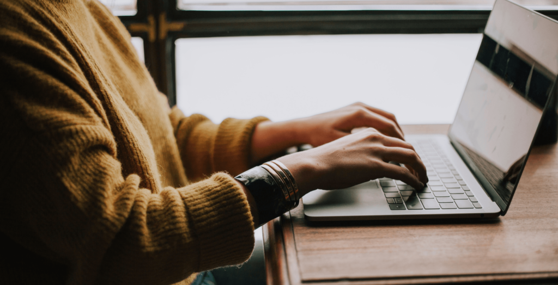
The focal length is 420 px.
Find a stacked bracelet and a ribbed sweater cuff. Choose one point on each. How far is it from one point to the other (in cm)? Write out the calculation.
Stacked bracelet: pixel (271, 190), depth ≈ 47.1 cm
Ribbed sweater cuff: pixel (219, 221), depth ≈ 43.3 cm
Difference in the image plane ≈ 5.9 cm
Depth difference = 47.1 − 43.3 = 3.8 cm
Distance = √(difference in the image plane² + depth difference²) = √(5.9² + 3.8²) = 7.0 cm
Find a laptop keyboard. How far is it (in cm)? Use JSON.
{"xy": [436, 185], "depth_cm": 53.8}
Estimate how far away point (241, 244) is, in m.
0.445
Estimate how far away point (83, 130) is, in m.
0.386
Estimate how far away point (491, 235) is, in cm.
46.1
